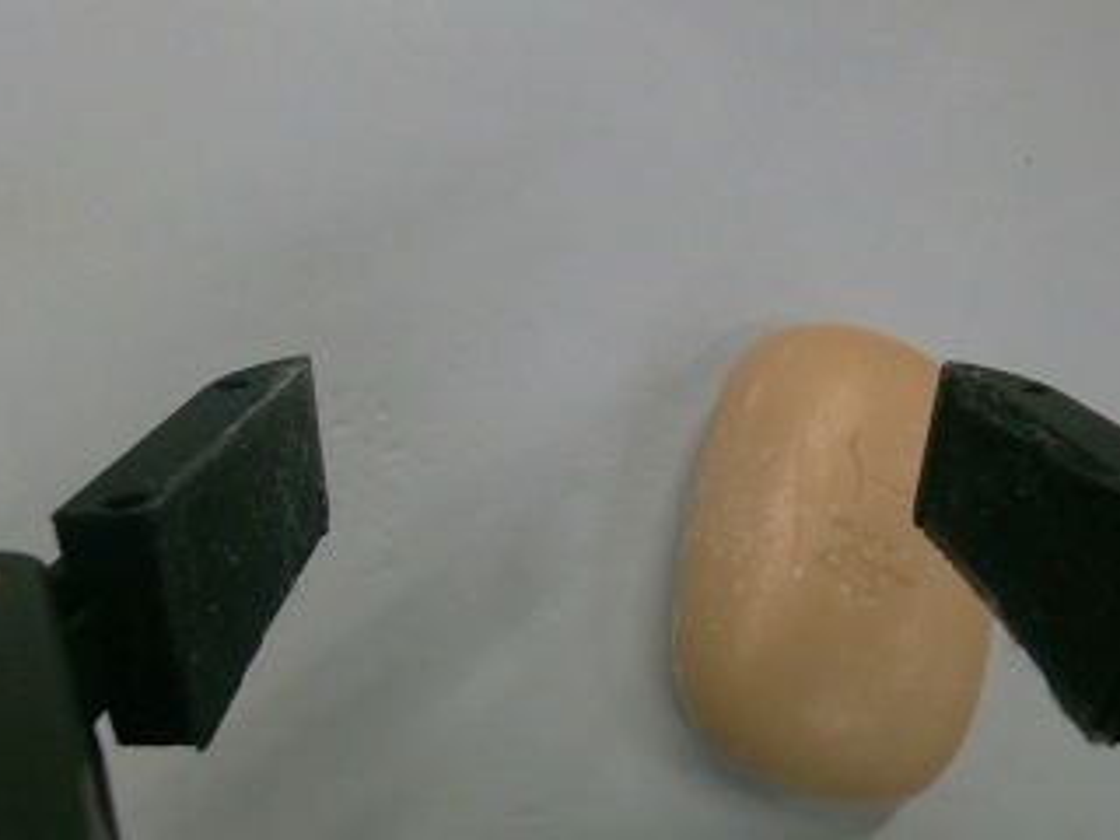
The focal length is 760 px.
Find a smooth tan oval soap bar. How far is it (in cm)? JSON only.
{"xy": [834, 624], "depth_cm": 12.8}
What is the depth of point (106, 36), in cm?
19.5
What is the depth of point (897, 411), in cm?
14.4
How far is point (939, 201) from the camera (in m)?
0.21
